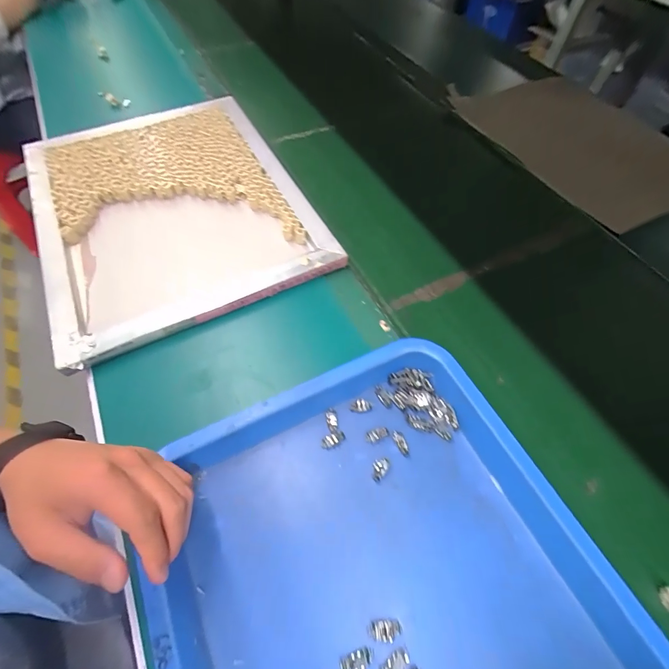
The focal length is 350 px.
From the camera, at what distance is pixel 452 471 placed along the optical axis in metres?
0.347

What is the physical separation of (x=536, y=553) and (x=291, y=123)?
1.034 meters

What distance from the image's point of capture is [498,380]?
416mm

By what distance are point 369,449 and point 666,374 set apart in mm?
518

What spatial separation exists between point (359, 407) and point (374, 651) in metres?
0.202

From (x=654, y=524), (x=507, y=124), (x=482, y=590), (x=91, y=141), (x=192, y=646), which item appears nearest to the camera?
(x=192, y=646)

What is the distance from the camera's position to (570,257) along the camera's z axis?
1.753 ft

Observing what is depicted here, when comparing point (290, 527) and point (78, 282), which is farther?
point (78, 282)

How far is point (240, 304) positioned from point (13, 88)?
1.279 m

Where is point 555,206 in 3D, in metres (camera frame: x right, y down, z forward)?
(0.377, -0.218, 0.592)

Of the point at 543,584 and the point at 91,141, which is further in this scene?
the point at 91,141

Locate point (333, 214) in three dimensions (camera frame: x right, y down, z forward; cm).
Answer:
(-0.3, -27.2, 78.6)

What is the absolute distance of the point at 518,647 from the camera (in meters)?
0.278

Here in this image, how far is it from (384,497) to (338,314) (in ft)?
0.735

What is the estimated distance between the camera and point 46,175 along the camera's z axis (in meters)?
0.560

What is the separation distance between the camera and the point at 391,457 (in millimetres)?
353

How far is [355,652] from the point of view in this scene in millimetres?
274

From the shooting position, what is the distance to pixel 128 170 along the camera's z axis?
1.842 ft

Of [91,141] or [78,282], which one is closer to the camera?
[78,282]

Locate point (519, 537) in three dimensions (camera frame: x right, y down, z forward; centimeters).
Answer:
(16.8, 18.4, 31.5)

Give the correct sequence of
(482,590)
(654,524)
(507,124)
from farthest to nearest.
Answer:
(507,124) → (654,524) → (482,590)

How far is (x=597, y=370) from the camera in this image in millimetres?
587

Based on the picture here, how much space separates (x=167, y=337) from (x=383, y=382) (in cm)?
26.7
